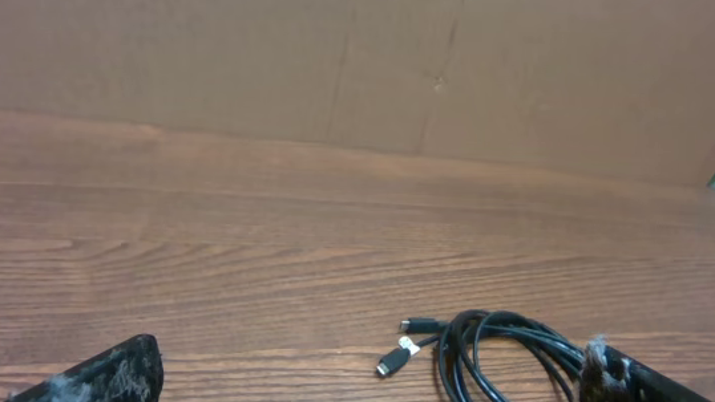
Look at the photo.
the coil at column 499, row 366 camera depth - 33 centimeters
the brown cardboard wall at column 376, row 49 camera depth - 59 centimeters
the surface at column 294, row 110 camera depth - 61 centimeters
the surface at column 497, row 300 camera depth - 40 centimeters
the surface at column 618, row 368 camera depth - 8 centimeters
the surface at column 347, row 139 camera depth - 64 centimeters
